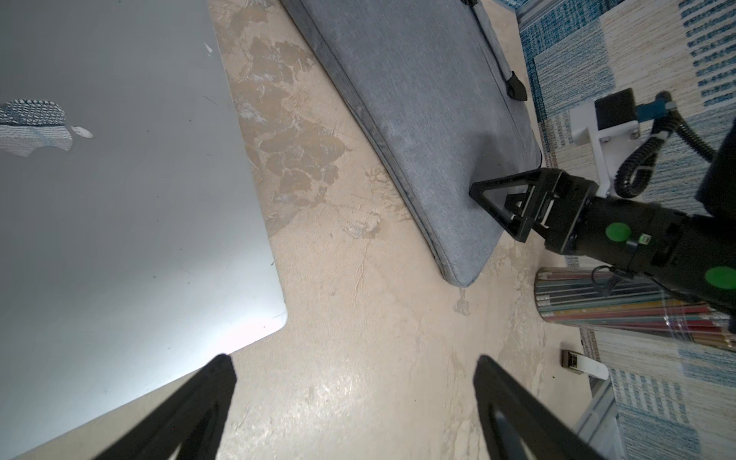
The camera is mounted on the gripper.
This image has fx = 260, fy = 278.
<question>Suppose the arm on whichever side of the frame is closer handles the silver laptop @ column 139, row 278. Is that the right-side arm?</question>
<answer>no</answer>
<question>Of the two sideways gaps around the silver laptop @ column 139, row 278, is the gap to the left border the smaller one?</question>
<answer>yes</answer>
